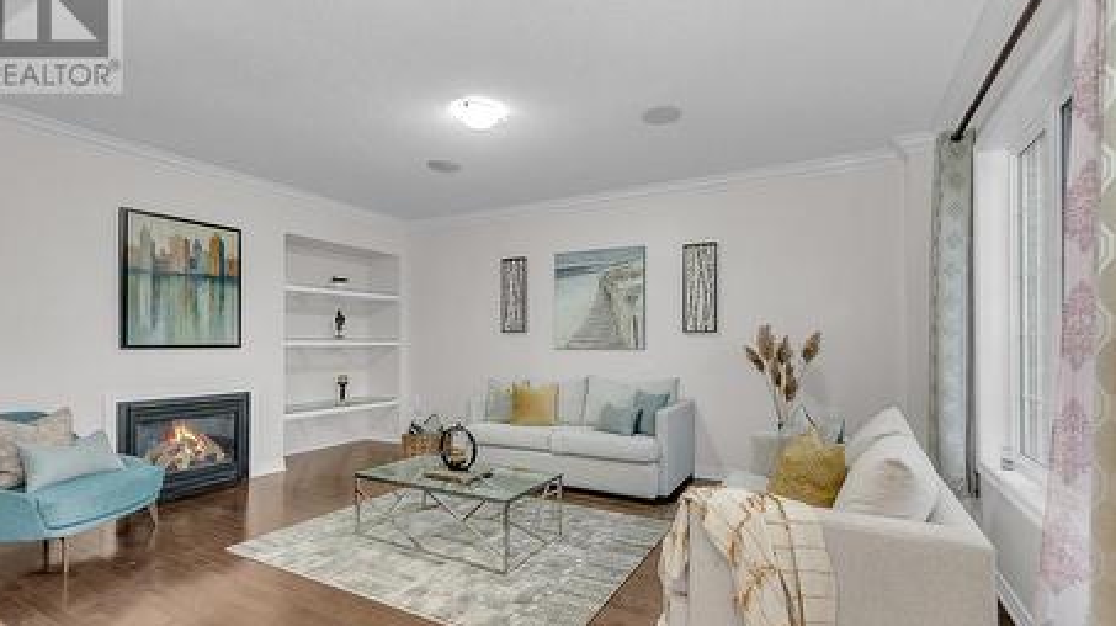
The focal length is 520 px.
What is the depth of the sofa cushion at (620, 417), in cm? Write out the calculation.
Opposite edges: (598, 416), (637, 422)
True span ≈ 32.4 cm
Span in pixels = sqrt((637 - 598)^2 + (422 - 416)^2) = 39 px
Distance = focal length * true span / span in pixels = 520 * 32.4 / 39 = 432.0 cm
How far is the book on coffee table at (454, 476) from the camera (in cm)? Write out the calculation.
Opposite edges: (422, 474), (492, 477)
True span ≈ 41.9 cm
Span in pixels = sqrt((492 - 422)^2 + (477 - 474)^2) = 70 px
Distance = focal length * true span / span in pixels = 520 * 41.9 / 70 = 311.3 cm
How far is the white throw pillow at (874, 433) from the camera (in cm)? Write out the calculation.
Opposite edges: (845, 452), (909, 424)
True span ≈ 32.7 cm
Span in pixels = sqrt((909 - 845)^2 + (452 - 424)^2) = 70 px
Distance = focal length * true span / span in pixels = 520 * 32.7 / 70 = 242.9 cm
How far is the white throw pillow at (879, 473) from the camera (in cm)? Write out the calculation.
Opposite edges: (835, 500), (938, 499)
True span ≈ 32.1 cm
Span in pixels = sqrt((938 - 835)^2 + (500 - 499)^2) = 103 px
Distance = focal length * true span / span in pixels = 520 * 32.1 / 103 = 162.1 cm
